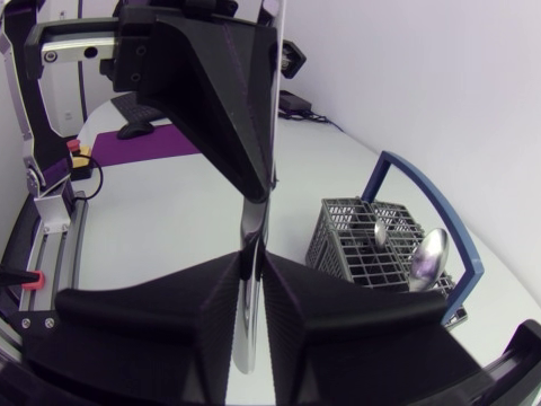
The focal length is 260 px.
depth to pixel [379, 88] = 31 inches
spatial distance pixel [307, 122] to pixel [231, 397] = 39 inches
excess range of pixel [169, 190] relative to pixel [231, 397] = 12 inches
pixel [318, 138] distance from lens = 35 inches
